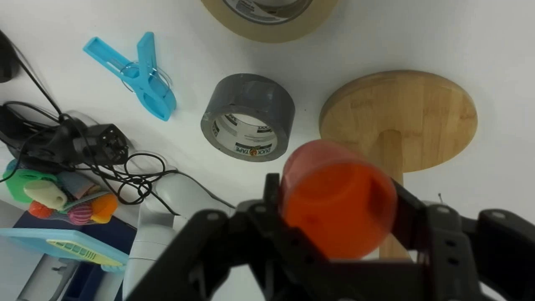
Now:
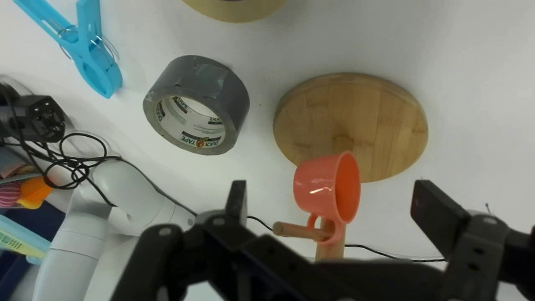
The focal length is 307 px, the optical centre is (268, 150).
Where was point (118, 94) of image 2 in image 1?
[173, 115]
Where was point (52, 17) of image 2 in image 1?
[114, 58]
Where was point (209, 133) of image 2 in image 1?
[260, 141]
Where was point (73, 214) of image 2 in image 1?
[144, 226]
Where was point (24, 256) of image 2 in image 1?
[99, 265]
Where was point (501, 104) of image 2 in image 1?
out of view
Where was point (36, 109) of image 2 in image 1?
[104, 137]
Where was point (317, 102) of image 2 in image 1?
[362, 102]
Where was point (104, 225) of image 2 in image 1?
[171, 233]
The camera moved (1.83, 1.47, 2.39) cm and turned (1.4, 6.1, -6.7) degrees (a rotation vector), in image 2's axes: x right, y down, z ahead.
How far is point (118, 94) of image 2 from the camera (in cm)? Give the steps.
In image 1: (173, 115)
Lens distortion: small
With the camera's turn undone = (173, 115) rotated by (-1.4, -6.1, 6.7) degrees = (141, 108)
Parallax in x = 141 - 118 = 23 px
Pixels from centre = 141 - 268 = -127 px
Depth = (focal length × move right - pixels from centre × move ahead) / parallax = (307 × 1.83 - (-127) × 2.39) / 23 = (561.81 - (-303.53)) / 23 = 865.34 / 23 = 37.6 cm
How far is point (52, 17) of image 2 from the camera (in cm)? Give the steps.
In image 1: (114, 58)
Lens distortion: small
With the camera's turn undone = (114, 58) rotated by (-1.4, -6.1, 6.7) degrees = (84, 41)
Parallax in x = 84 - 52 = 32 px
Pixels from centre = 84 - 268 = -184 px
Depth = (focal length × move right - pixels from centre × move ahead) / parallax = (307 × 1.83 - (-184) × 2.39) / 32 = (561.81 - (-439.76)) / 32 = 1001.57 / 32 = 31.3 cm
